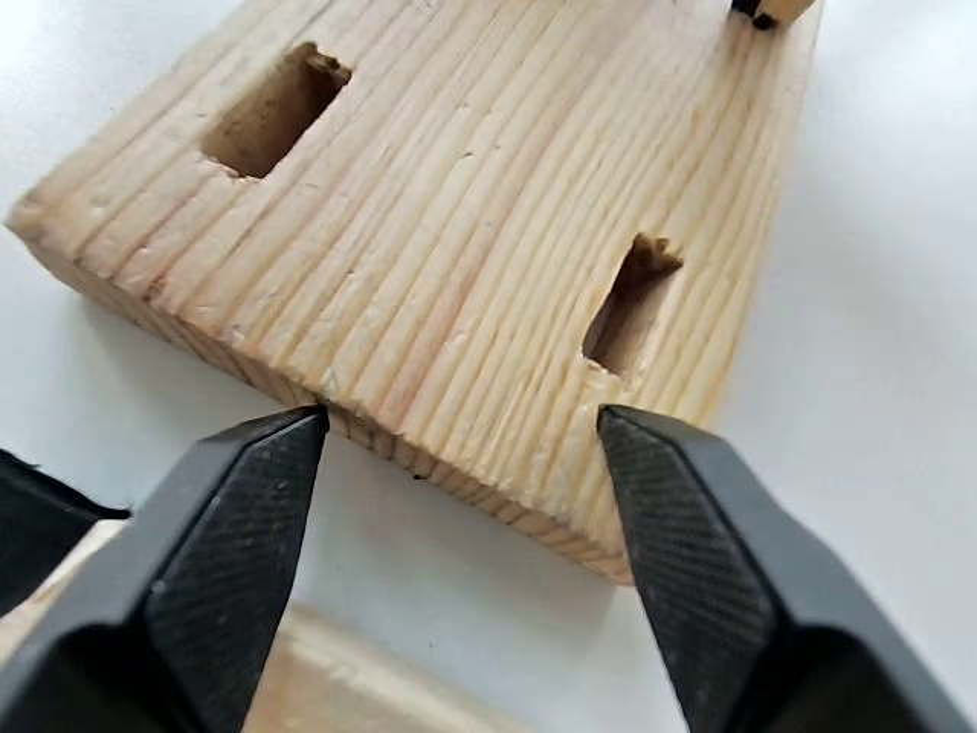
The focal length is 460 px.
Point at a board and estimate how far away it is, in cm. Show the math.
Position in the image: (466, 225)
Endpoints: (220, 28), (747, 309)
Apparent span = √((747 − 220)² + (309 − 28)²) = 597 px
Actual span ≈ 14.7 cm
Depth = focal length × actual span / apparent span = 460 × 14.7 / 597 = 11.3 cm
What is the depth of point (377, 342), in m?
0.10
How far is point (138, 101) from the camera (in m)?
0.10
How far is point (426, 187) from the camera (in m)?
0.11
